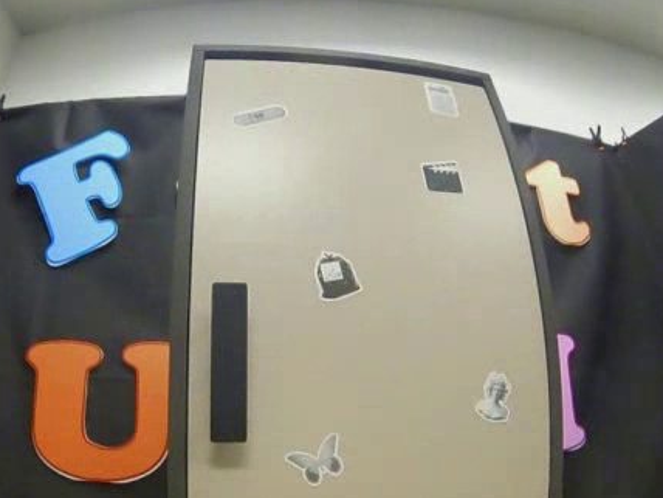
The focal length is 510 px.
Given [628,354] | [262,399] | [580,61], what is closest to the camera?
[262,399]

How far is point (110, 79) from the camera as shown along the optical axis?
165.0 centimetres

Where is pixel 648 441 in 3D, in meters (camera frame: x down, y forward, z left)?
(0.438, 0.898, -0.757)

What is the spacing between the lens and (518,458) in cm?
42.6

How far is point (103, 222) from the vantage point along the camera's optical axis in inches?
36.58

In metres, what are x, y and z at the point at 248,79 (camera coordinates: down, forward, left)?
(-0.226, 0.542, 0.087)

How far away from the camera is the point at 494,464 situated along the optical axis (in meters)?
0.42

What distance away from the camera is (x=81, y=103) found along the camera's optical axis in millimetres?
1086

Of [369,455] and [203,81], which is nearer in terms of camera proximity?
[369,455]

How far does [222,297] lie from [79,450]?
54.9 cm

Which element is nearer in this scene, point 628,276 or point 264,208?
point 264,208

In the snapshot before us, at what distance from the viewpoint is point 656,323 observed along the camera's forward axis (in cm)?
98.8

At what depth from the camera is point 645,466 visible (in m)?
0.88

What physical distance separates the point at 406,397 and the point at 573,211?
38.41 inches

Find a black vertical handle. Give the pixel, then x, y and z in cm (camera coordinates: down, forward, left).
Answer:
[228,360], at (10.5, 39.8, 8.6)

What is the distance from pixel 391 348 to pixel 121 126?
0.93 meters

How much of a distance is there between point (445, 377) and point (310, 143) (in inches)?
11.79

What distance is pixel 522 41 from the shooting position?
6.158 ft

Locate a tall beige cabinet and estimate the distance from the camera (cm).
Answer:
[366, 408], 41.7 cm
